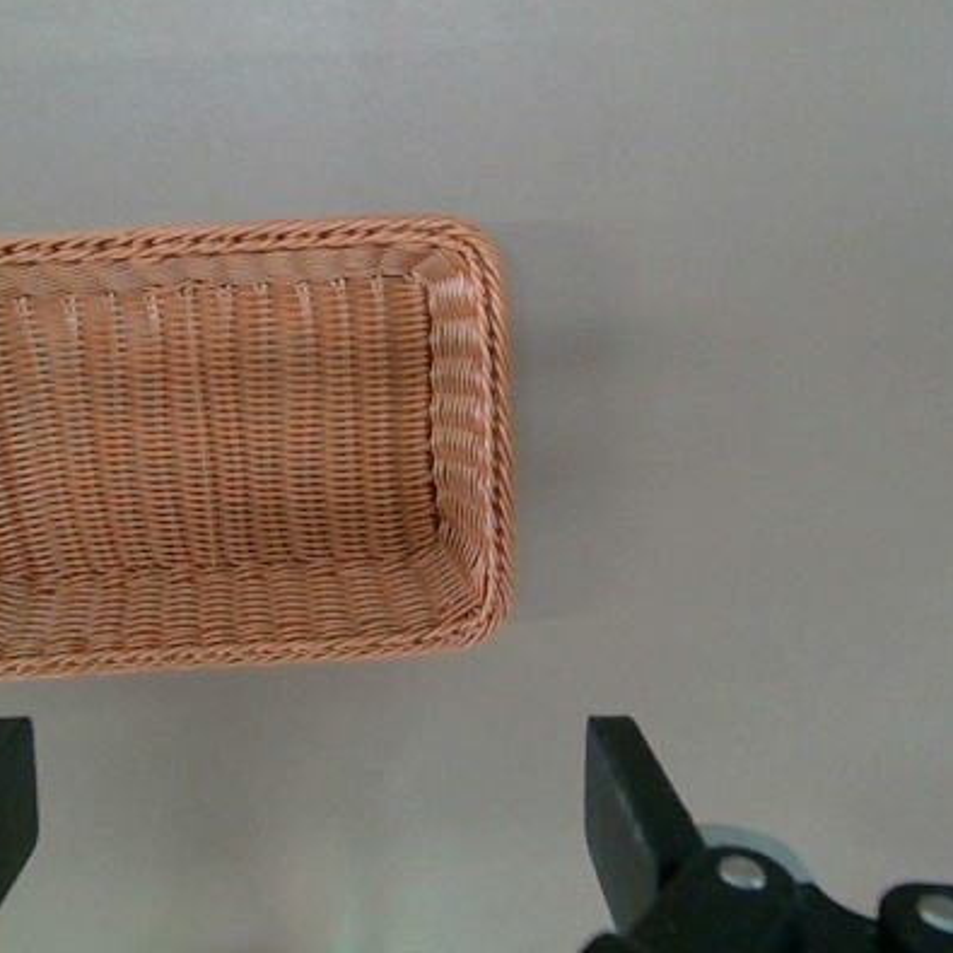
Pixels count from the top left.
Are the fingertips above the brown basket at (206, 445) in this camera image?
No.

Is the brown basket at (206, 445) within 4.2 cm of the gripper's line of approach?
no

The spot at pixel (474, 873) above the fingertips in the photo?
No.

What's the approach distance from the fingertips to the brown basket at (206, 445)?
It's 388 mm.

